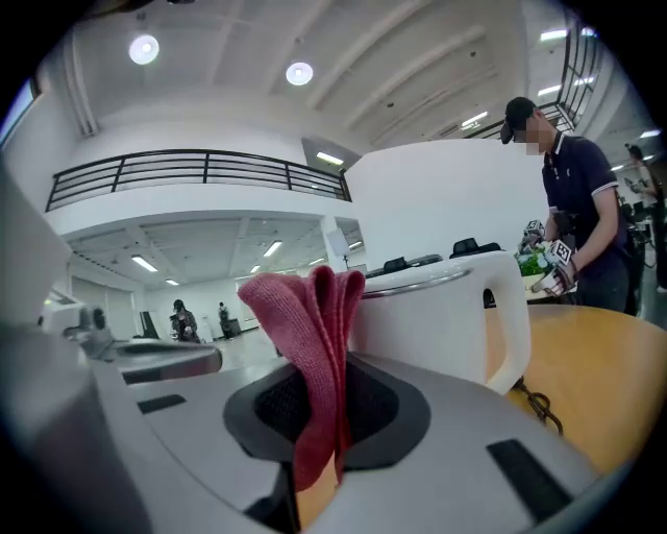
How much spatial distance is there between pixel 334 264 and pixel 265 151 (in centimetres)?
285.5

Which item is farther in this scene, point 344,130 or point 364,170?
point 344,130

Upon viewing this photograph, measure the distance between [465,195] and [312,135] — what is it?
401.8 cm

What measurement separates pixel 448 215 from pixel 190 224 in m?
4.43

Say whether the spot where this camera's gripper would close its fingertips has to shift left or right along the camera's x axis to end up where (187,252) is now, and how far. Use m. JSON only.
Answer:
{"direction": "left", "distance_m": 3.452}

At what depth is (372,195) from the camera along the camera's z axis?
10.509 ft

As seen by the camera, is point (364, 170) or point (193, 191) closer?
point (193, 191)

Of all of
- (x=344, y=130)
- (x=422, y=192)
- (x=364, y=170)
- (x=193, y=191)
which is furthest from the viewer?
(x=344, y=130)

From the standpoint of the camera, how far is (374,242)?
132.20 inches

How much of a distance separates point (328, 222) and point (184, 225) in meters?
2.73

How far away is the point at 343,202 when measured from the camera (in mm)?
3456

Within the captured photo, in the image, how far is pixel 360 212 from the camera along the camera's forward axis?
3547mm

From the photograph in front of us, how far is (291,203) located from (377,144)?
225.45 inches

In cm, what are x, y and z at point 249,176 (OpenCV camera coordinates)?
(-143.9, -175.3, 241.5)

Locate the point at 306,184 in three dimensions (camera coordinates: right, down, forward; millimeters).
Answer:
(-500, -1994, 3217)

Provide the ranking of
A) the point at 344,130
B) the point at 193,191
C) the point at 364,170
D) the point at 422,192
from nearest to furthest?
the point at 193,191
the point at 422,192
the point at 364,170
the point at 344,130

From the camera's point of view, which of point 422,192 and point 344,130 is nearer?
point 422,192

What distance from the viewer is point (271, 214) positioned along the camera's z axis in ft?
8.37

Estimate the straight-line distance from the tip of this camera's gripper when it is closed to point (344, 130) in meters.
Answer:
6.57

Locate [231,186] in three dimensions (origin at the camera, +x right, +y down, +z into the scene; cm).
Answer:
(-148.7, -134.0, 200.8)

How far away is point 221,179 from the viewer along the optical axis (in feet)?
6.94

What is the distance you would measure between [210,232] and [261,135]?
2.45 metres

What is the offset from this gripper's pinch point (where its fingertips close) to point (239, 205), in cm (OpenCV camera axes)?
(-134.5, -107.2, 197.2)

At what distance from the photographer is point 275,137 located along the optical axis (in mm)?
2942

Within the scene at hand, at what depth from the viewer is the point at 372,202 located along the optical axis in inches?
127.52

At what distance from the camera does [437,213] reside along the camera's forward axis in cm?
228.2
